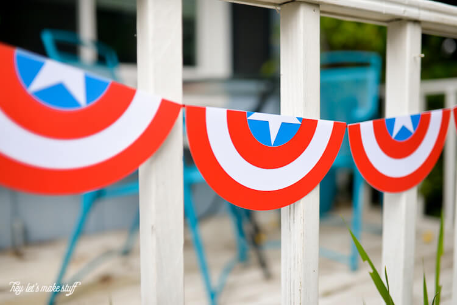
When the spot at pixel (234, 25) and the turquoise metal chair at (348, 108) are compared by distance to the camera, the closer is the turquoise metal chair at (348, 108).
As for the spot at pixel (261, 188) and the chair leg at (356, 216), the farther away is the chair leg at (356, 216).
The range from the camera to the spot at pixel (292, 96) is one hundred three centimetres.
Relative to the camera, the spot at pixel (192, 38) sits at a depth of two hundred ninety-nine centimetres.
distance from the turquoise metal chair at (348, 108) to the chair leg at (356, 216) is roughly forty-nine centimetres
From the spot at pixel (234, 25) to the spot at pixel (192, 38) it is twenty-six centimetres.
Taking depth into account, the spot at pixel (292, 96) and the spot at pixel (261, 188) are nineteen centimetres apart.
